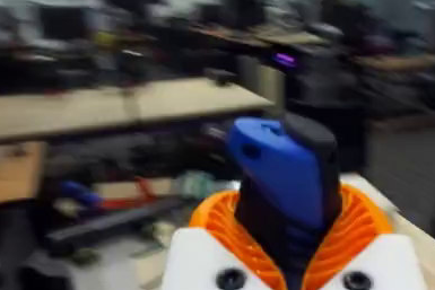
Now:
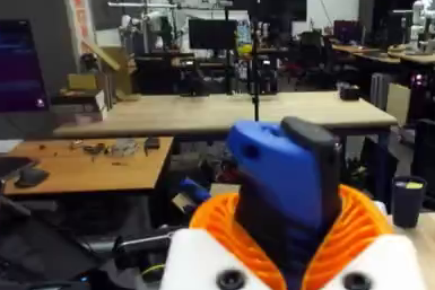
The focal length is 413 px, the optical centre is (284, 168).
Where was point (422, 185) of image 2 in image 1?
hidden
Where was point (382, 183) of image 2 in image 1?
hidden
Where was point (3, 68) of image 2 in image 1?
out of view
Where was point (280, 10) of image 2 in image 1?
out of view
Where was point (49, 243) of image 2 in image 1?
out of view
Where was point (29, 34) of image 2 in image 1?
out of view
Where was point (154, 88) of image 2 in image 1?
out of view
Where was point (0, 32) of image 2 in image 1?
out of view
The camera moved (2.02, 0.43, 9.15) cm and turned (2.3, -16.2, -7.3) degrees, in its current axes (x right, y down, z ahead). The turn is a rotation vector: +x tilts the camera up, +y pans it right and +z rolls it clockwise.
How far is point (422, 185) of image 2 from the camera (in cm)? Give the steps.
In image 1: hidden, so can't triangulate
Depth by eye ≈ 93.8 cm
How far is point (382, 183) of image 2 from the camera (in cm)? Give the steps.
In image 1: hidden, so can't triangulate
Depth by eye ≈ 212.6 cm
